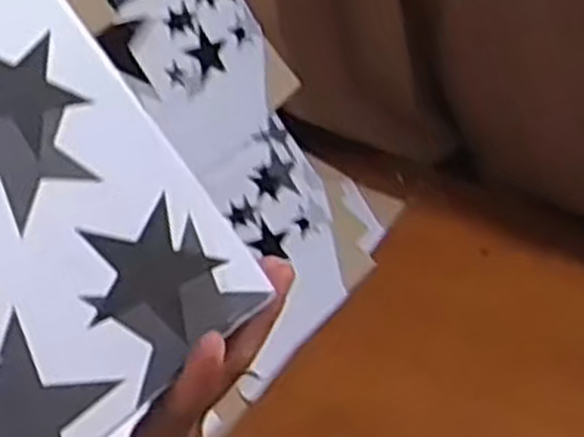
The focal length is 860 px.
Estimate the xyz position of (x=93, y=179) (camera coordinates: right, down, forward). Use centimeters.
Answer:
(-7.2, -1.4, 31.6)

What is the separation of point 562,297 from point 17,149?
750 millimetres

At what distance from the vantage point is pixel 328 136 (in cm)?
110.3

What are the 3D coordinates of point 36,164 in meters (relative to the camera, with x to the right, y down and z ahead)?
(-0.091, -0.019, 0.309)

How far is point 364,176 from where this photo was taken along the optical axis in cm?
111.3

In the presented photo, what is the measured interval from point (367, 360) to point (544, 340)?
191 millimetres

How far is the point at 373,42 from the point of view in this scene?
1008 millimetres

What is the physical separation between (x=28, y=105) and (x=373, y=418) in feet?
1.972

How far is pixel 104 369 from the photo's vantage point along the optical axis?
0.990ft

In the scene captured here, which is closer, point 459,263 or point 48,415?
point 48,415

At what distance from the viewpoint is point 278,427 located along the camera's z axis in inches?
31.46

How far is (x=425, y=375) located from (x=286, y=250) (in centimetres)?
20.8

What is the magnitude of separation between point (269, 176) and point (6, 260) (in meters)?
0.676

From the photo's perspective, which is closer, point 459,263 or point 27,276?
point 27,276

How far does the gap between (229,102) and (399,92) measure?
0.723 ft

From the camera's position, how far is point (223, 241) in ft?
1.081

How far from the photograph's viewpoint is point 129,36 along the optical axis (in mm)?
871

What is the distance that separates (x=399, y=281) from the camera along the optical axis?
97.0cm

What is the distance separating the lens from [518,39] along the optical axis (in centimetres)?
95.1

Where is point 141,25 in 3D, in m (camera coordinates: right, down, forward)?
(-0.151, -0.193, 0.877)
